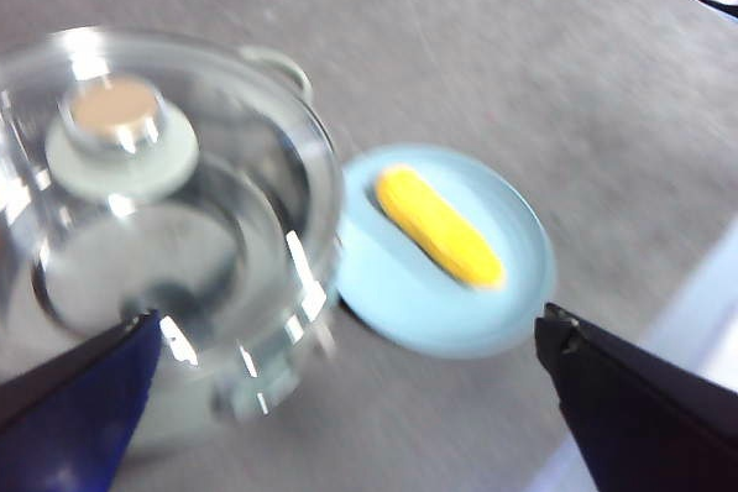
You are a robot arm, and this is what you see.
The off-center distance of the lid at pixel (x=137, y=172) from the gripper centerline is 10.8 cm left.
For the fingertips to be even with the plate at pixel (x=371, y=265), the arm must advance 30.2 cm.
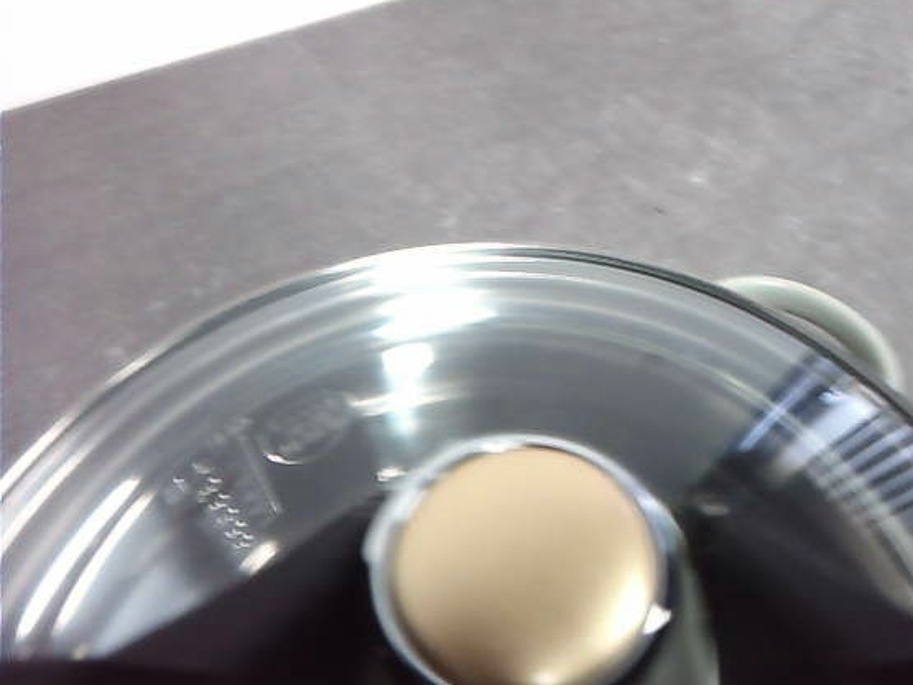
The off-center distance of the lid at pixel (x=313, y=405) from the gripper centerline is 6.4 cm left.
For the fingertips to be even with the lid at pixel (x=313, y=405), the arm must advance 8.0 cm.
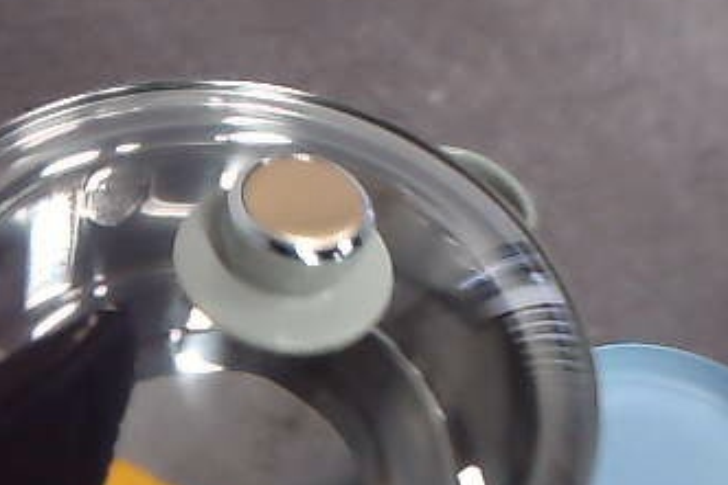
The off-center distance of the lid at pixel (x=369, y=382) from the gripper centerline is 4.3 cm left.
For the fingertips to be even with the lid at pixel (x=369, y=382), the arm must advance 26.6 cm.
